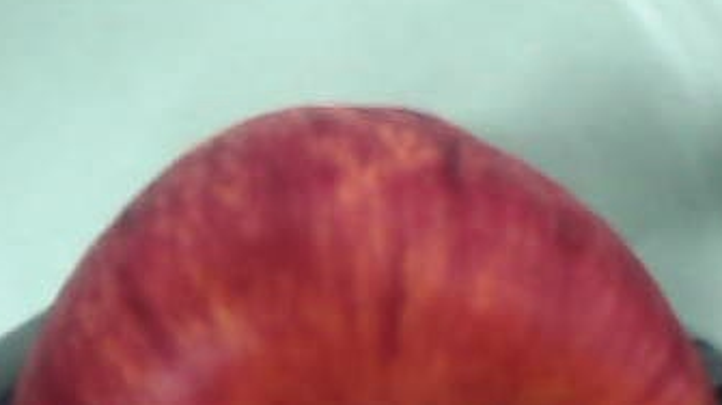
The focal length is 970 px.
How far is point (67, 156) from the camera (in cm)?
15.4
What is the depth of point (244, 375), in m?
0.07
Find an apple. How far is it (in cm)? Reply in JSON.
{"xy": [350, 339], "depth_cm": 7.4}
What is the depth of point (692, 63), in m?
0.15
